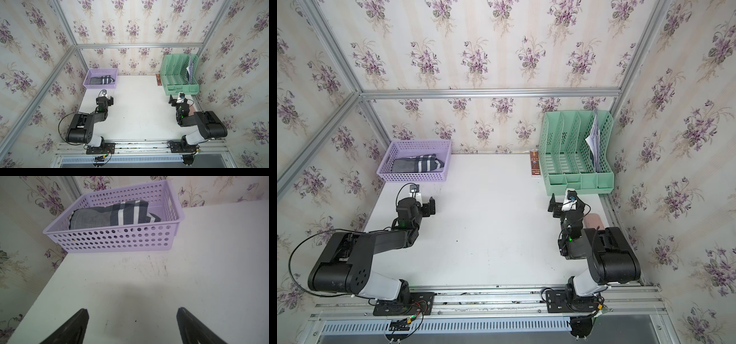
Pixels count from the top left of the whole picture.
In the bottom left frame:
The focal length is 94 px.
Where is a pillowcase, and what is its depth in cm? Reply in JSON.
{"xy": [110, 215], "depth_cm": 26.4}
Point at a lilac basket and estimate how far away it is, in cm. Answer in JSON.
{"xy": [113, 241], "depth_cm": 23.5}
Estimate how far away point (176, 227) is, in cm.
18.7
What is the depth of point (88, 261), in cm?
26.9
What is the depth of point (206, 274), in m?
0.19
